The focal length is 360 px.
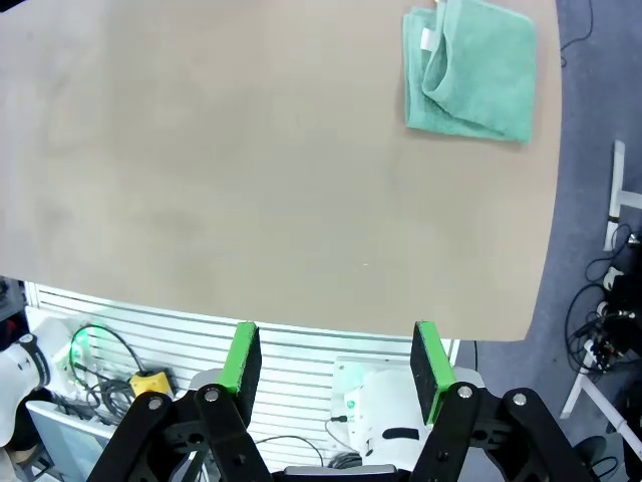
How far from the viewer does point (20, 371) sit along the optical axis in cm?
55.0

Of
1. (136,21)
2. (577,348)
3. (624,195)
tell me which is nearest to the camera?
(136,21)

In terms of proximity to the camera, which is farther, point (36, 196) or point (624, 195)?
point (624, 195)

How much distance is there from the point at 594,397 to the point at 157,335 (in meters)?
1.821

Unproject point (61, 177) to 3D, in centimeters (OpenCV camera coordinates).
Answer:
(-45.3, -12.3, 50.9)

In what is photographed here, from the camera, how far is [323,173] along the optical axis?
18.78 inches

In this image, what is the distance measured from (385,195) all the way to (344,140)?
9.1 cm

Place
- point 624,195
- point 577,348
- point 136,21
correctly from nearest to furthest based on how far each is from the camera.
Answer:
point 136,21, point 624,195, point 577,348

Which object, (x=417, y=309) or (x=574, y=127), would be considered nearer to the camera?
(x=417, y=309)

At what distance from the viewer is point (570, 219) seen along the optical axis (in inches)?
50.94

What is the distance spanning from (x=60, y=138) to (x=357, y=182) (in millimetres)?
511

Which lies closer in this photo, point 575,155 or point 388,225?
point 388,225

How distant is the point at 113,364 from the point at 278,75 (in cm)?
74.0

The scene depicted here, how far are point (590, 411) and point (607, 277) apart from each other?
2.766ft

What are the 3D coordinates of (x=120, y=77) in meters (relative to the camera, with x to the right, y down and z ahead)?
(-0.316, -0.267, 0.465)

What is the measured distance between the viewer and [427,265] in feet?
1.616

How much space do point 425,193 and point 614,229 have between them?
1392mm

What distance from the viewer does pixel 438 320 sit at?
508 millimetres

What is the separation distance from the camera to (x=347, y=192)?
48.0 centimetres

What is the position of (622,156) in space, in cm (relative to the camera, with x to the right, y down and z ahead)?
(132.2, -40.7, 117.2)

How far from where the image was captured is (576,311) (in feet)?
4.533

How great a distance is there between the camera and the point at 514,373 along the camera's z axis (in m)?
1.477

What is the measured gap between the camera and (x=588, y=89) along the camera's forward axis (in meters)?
1.156
